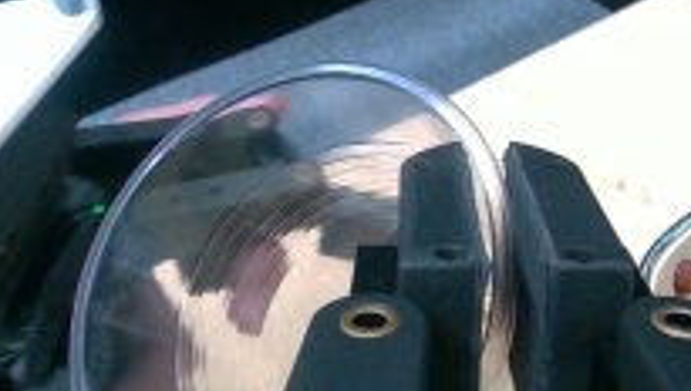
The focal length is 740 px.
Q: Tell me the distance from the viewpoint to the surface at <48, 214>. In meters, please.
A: 0.18 m
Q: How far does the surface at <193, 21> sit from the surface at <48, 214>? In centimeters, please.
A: 115 cm
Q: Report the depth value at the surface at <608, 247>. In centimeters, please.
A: 8 cm
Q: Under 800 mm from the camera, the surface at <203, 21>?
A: no
